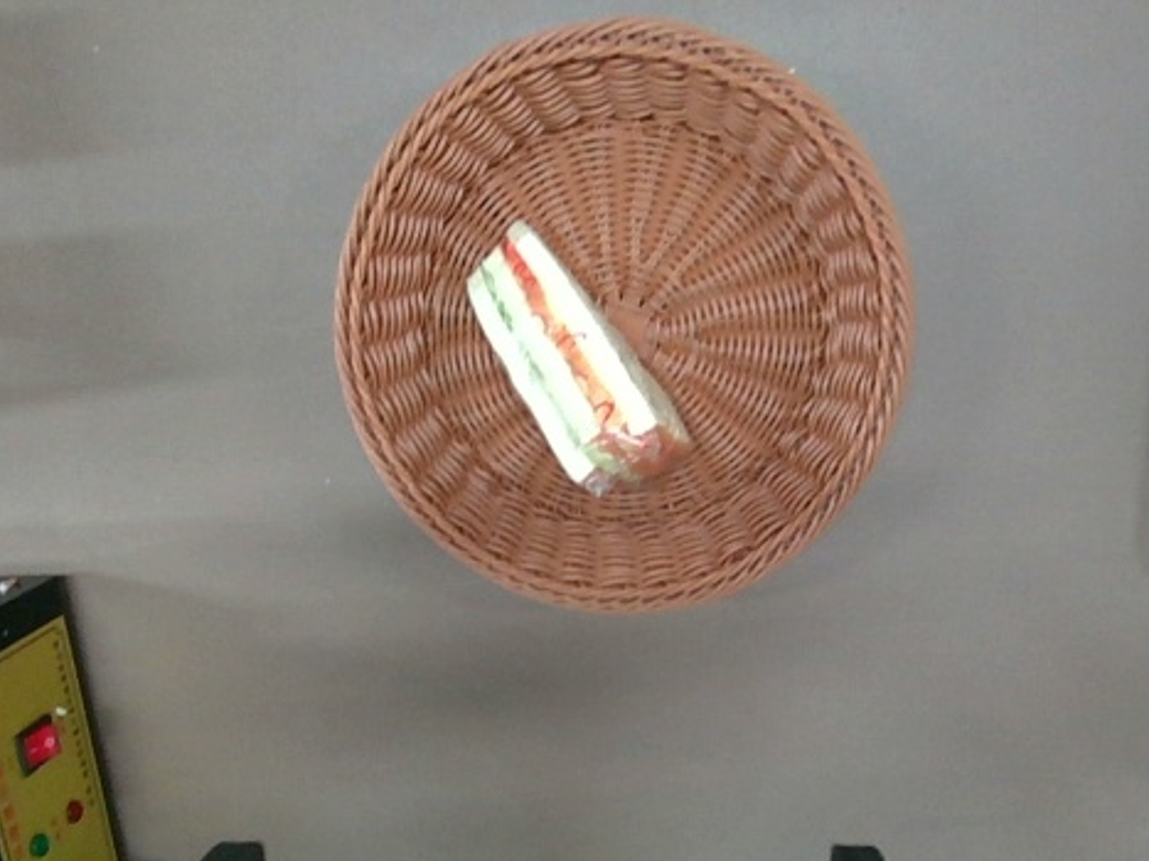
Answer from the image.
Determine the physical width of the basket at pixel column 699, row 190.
The basket at pixel column 699, row 190 is approximately 11.4 in in width.
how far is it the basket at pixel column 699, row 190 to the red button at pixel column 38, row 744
Measured point to point, the basket at pixel column 699, row 190 and the red button at pixel column 38, row 744 are 19.1 in apart.
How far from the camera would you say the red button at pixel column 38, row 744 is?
Seen from the camera, the red button at pixel column 38, row 744 lies at a depth of 21.5 in.
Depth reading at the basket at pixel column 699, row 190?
The depth at the basket at pixel column 699, row 190 is 19.9 in.
